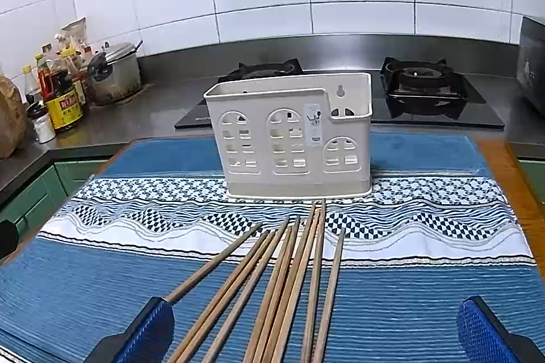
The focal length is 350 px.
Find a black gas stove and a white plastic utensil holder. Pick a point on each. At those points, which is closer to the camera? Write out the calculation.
Black gas stove: at (428, 93), depth ≈ 80.1 cm
White plastic utensil holder: at (296, 134), depth ≈ 39.6 cm
Comparison: 39.6 < 80.1
Answer: white plastic utensil holder
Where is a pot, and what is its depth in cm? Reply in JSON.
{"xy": [113, 73], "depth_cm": 99.2}
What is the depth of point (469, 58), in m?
0.979
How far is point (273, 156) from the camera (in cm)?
41.8
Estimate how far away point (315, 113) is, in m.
0.378
